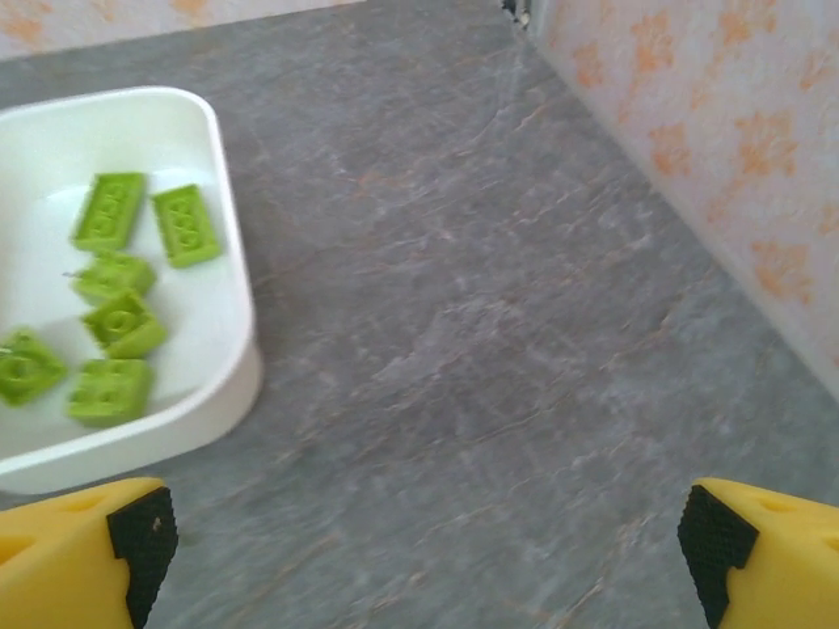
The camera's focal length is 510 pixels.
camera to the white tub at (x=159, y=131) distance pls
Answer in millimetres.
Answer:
Roughly 351 millimetres from the viewpoint.
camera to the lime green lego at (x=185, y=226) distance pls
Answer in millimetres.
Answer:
Roughly 341 millimetres from the viewpoint.
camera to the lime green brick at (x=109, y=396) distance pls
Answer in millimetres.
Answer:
Roughly 261 millimetres from the viewpoint.
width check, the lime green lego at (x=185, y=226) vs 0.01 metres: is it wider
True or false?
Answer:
True.
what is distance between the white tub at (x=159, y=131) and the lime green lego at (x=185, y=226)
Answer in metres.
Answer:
Approximately 0.072 metres.
